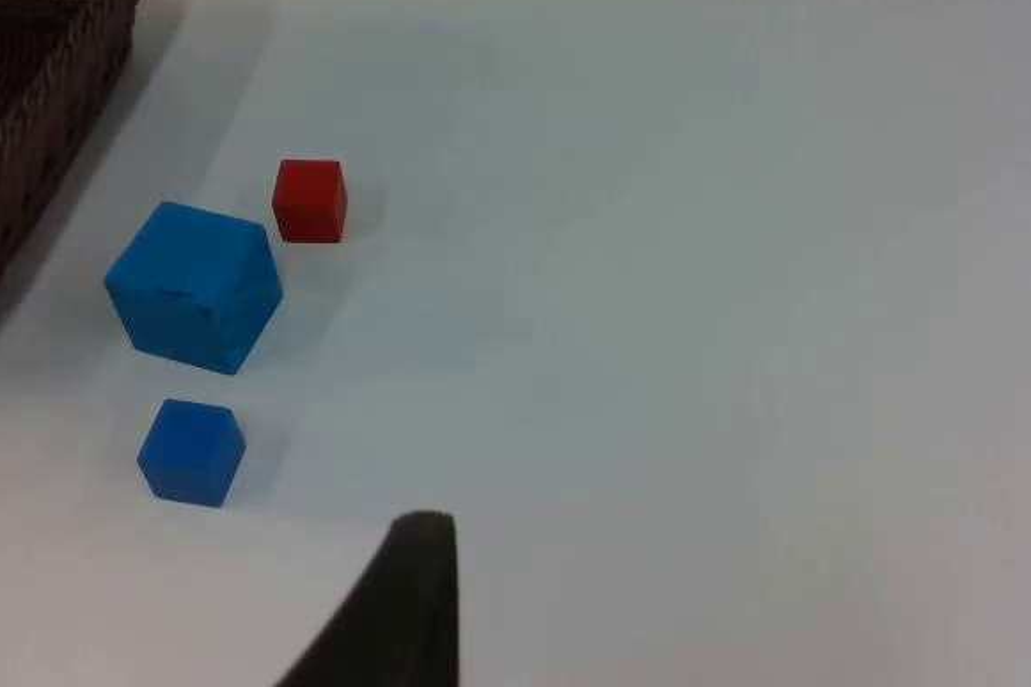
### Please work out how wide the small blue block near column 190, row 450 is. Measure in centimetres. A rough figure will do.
That'd be about 4 centimetres.

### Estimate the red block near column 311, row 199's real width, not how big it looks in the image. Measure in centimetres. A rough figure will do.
My estimate is 4 centimetres.

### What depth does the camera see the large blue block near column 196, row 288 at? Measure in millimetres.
Somewhere near 454 millimetres.

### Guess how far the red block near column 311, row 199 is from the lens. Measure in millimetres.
Its depth is about 520 millimetres.

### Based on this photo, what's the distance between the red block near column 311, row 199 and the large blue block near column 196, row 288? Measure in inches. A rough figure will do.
They're about 3 inches apart.

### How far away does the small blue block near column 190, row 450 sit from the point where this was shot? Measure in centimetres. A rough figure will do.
The small blue block near column 190, row 450 sits about 43 centimetres away.

